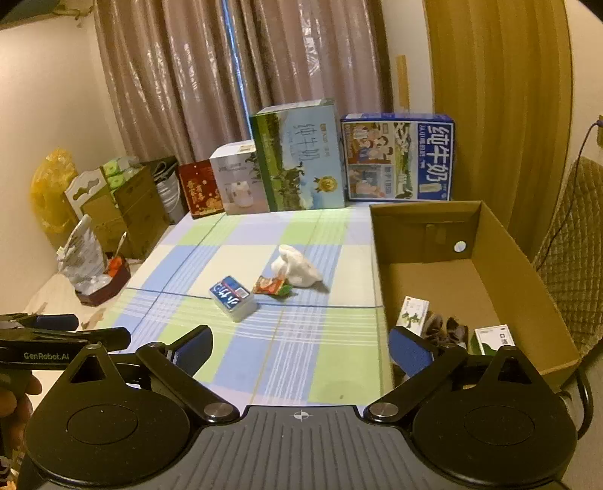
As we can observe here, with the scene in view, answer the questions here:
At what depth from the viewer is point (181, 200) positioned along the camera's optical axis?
1604mm

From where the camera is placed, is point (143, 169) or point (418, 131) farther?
point (143, 169)

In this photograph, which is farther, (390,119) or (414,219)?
(390,119)

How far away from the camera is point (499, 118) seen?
0.543 meters

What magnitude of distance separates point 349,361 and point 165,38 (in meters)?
1.783

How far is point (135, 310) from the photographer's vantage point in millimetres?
517

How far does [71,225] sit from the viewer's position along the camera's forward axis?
1157mm

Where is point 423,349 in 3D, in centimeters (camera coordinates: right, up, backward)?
(4.3, -3.1, -8.9)

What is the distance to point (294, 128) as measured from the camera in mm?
586

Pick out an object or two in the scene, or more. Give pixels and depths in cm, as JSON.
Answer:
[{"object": "red snack packet", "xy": [270, 285], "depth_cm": 49.1}, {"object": "blue label", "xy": [233, 297], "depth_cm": 46.4}, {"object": "brown cardboard box", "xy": [381, 241], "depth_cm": 48.0}, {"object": "crumpled white cloth", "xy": [296, 267], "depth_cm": 47.9}]

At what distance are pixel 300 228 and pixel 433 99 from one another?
48.2cm

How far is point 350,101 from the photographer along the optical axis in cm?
119.5

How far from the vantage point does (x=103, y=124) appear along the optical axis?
1.300 meters

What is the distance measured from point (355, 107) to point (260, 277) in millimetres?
1092

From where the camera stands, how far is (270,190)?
69.6 cm

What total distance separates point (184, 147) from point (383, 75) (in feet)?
3.768

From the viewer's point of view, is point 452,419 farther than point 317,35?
No

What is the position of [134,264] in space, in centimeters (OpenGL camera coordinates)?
(-74.8, -1.0, -113.0)
